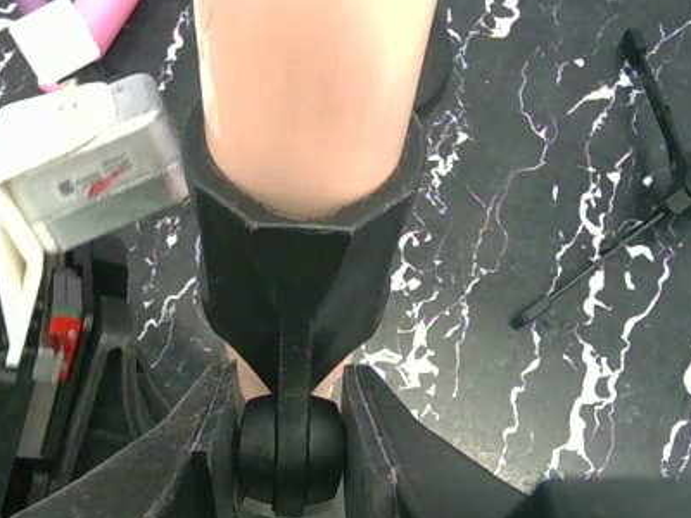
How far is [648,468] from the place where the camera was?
0.426 meters

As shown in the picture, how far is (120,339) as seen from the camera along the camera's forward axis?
0.202 m

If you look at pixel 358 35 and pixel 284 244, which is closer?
pixel 358 35

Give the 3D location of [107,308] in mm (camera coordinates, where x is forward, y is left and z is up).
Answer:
(206, 67, -14)

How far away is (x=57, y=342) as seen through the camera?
19.3cm

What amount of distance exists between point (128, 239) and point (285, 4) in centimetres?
38.6

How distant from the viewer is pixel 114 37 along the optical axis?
49.3cm

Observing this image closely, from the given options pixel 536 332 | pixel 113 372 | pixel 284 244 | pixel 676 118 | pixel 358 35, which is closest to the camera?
pixel 358 35

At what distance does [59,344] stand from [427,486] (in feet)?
0.455

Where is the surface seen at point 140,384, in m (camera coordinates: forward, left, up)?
(0.242, 0.068, -0.041)

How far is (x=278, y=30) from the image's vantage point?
0.089m

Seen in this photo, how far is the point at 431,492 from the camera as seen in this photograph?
81mm

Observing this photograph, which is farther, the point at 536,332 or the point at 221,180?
the point at 536,332

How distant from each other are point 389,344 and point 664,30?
28.6cm

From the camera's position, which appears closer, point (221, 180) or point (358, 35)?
point (358, 35)

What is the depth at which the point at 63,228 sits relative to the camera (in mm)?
188

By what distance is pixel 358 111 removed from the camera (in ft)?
0.329

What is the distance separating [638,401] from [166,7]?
38.8cm

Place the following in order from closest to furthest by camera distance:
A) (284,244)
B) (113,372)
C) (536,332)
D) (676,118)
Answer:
1. (284,244)
2. (113,372)
3. (536,332)
4. (676,118)

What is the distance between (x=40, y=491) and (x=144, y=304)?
9.25 inches

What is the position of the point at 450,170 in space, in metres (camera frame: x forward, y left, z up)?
(0.477, -0.065, 0.055)

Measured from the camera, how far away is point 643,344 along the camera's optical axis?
1.472 ft

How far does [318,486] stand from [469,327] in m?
0.326
